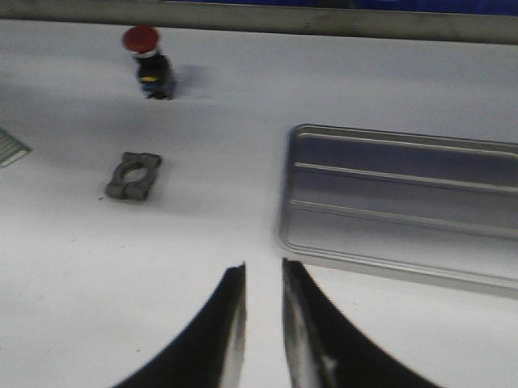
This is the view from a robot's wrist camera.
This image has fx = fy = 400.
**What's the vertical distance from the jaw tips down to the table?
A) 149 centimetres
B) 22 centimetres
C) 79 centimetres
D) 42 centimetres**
B

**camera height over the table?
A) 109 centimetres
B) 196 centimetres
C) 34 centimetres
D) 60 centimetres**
C

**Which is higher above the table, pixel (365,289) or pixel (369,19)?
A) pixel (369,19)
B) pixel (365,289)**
A

